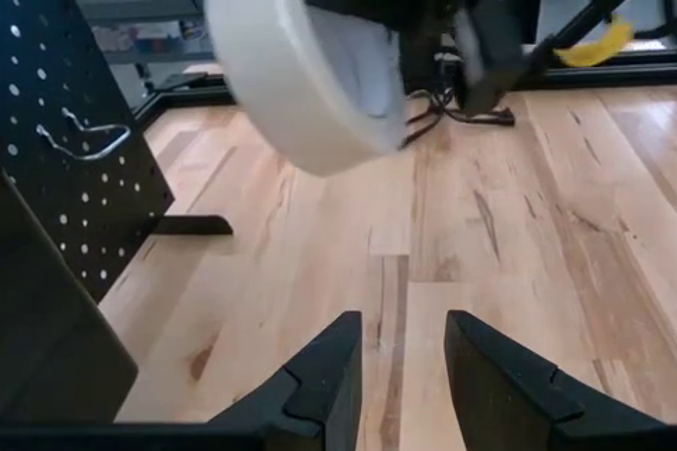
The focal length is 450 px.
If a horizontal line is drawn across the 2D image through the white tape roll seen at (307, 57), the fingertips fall below it.
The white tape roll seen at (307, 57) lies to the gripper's left.
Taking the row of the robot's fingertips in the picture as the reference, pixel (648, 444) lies below it.
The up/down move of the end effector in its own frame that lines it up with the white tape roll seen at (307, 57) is 0.068 m up.
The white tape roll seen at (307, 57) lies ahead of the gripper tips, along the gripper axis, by 0.095 m.
